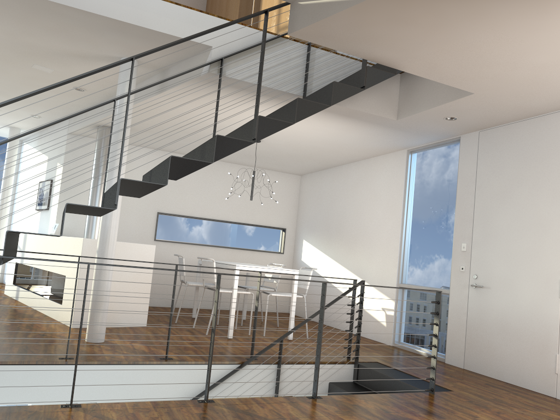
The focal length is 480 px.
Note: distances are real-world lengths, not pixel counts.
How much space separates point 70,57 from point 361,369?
3.70 m

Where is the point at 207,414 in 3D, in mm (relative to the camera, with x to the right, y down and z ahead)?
(-369, 975, 2469)

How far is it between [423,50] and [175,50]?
6.42ft

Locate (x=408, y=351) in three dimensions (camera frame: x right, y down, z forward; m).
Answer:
(1.33, 1.34, 5.02)

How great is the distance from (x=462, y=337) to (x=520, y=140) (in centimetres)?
181

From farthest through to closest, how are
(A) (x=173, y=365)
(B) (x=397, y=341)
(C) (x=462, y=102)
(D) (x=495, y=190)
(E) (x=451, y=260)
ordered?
(B) (x=397, y=341)
(E) (x=451, y=260)
(D) (x=495, y=190)
(C) (x=462, y=102)
(A) (x=173, y=365)

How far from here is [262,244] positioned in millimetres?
7600

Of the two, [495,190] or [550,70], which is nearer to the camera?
[550,70]

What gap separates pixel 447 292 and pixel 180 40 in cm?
339

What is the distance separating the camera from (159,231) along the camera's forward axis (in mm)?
6936

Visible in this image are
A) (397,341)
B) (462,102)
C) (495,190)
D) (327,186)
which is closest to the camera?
(462,102)

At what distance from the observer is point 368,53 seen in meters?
3.14

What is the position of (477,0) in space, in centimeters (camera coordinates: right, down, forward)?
(99, -111, 243)

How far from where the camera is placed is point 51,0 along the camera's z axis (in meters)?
3.28

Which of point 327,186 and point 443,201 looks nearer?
point 443,201

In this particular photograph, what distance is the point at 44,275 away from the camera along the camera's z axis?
5.42 meters

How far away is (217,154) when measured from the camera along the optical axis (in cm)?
333

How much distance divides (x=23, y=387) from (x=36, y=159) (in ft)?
16.7

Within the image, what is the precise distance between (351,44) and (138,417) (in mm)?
2447

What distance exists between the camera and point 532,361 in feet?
12.4

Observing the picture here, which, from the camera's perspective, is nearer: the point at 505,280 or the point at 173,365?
the point at 173,365

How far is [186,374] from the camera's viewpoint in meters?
3.59

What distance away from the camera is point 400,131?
4.82 metres
